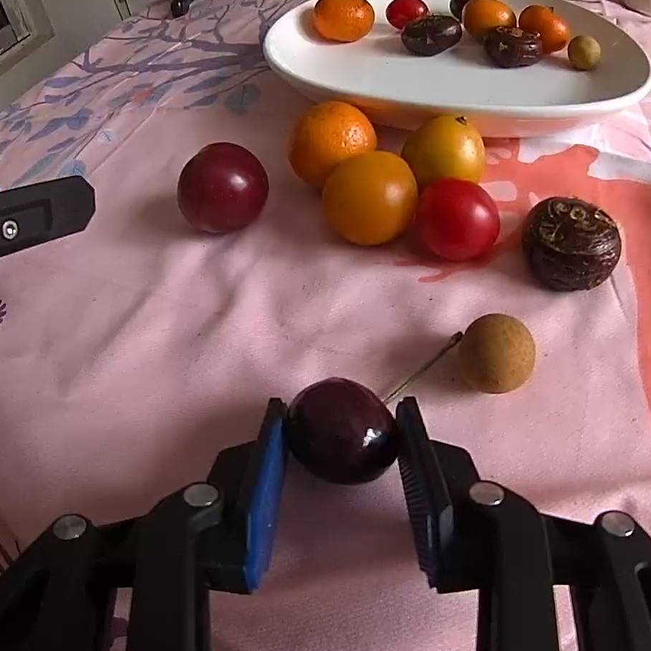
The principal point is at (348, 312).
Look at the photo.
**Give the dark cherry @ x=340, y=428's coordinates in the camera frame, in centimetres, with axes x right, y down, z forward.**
-0.1, 3.2, 10.6

